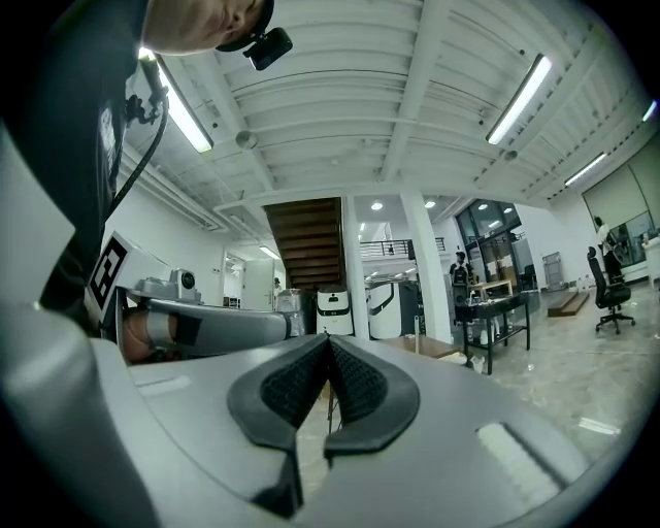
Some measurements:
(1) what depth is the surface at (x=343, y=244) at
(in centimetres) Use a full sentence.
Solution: The estimated depth of the surface at (x=343, y=244) from the camera is 284.2 cm.
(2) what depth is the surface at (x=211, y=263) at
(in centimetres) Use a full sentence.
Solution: The estimated depth of the surface at (x=211, y=263) from the camera is 268.2 cm.
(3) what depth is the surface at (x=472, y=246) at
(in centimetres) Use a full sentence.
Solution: The estimated depth of the surface at (x=472, y=246) from the camera is 581.2 cm.
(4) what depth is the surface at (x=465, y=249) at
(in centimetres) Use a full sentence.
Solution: The estimated depth of the surface at (x=465, y=249) from the camera is 629.9 cm.
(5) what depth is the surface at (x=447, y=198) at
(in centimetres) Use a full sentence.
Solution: The estimated depth of the surface at (x=447, y=198) from the camera is 619.0 cm.
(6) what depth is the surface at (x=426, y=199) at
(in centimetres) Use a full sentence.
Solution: The estimated depth of the surface at (x=426, y=199) from the camera is 654.9 cm.
